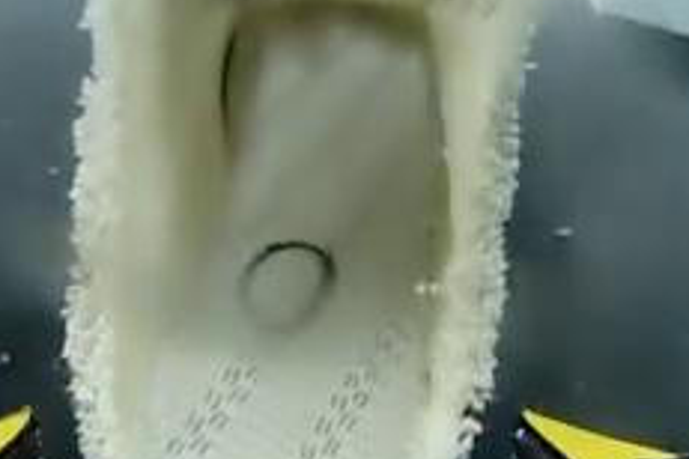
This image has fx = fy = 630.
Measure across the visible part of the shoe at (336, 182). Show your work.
Real size ≈ 8.0 cm
Edge pixels: (80, 169), (511, 192)
Size in the image = √((511 - 80)² + (192 - 169)²) = 432 px
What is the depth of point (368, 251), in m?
0.165
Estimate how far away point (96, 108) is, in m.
0.116
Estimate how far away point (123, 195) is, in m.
0.118
